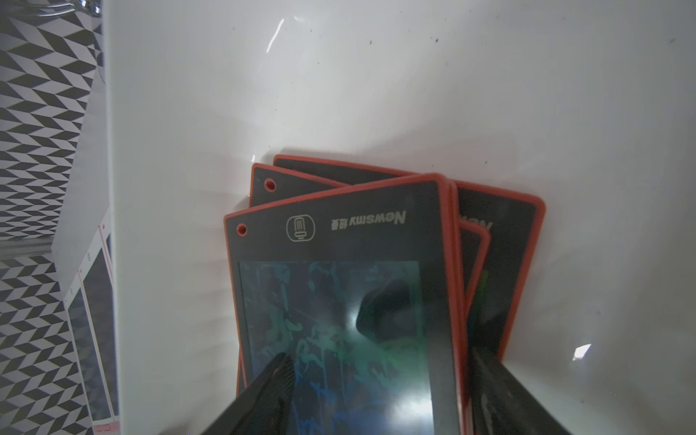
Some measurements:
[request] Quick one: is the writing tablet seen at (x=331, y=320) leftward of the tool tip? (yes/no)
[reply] yes
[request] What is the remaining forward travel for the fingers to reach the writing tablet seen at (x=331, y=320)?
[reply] Along the gripper's pointing direction, the writing tablet seen at (x=331, y=320) lies ahead of the fingertips by 0.5 in.
